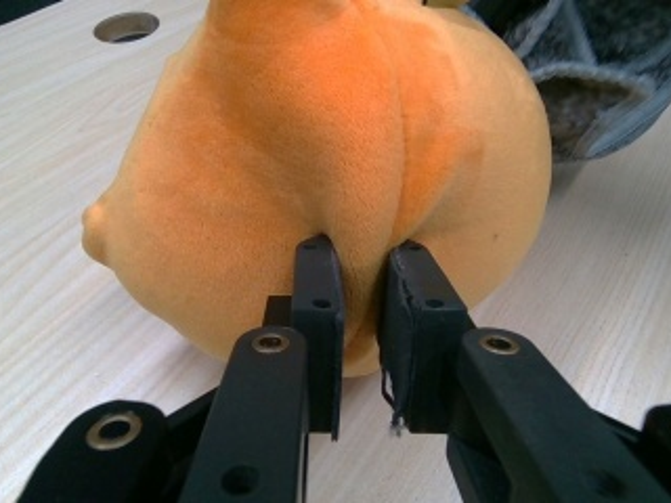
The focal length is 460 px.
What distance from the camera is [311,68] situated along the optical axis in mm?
103

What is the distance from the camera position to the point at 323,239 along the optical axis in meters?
0.098

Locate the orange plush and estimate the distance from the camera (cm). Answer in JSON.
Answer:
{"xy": [336, 158], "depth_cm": 10.0}

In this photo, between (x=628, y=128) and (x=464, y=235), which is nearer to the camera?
(x=464, y=235)

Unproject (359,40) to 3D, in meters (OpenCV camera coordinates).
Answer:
(0.005, -0.042, 0.090)

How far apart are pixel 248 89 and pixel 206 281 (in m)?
0.048

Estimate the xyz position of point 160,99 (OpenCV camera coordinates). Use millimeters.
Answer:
(-43, -37, 109)

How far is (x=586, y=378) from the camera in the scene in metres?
0.174

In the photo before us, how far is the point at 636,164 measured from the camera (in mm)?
250

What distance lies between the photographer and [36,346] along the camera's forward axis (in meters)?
0.177

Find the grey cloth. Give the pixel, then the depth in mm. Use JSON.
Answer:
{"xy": [596, 72], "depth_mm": 167}

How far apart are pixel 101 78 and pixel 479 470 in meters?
0.326

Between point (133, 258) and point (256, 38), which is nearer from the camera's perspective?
point (256, 38)

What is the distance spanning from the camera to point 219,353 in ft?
0.415

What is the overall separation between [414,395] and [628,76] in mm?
155

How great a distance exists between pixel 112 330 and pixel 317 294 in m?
0.137

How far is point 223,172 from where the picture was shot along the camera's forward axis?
9.9 cm

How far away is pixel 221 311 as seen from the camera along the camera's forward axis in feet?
0.367
